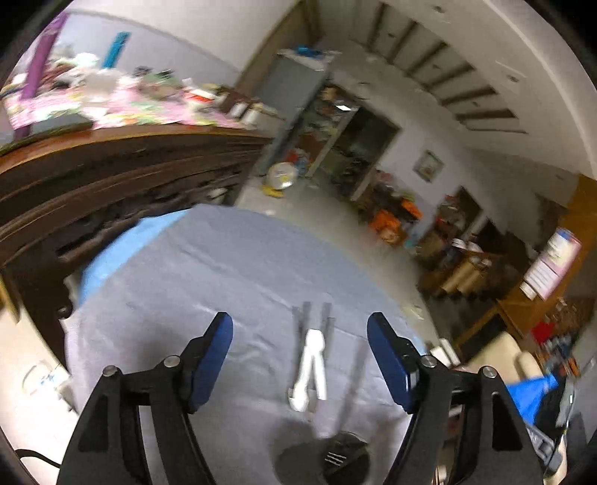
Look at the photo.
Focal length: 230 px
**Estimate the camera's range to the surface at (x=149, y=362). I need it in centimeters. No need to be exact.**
I'd estimate 22 cm.

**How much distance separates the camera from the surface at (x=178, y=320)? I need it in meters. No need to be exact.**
Approximately 0.30 m.

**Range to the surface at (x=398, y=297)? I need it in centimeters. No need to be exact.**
Roughly 239 cm.

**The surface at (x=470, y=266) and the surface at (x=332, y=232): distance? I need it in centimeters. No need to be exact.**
Roughly 209 cm.

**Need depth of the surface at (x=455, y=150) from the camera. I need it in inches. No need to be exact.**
134 in from the camera.

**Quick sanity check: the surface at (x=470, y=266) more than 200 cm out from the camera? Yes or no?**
Yes.

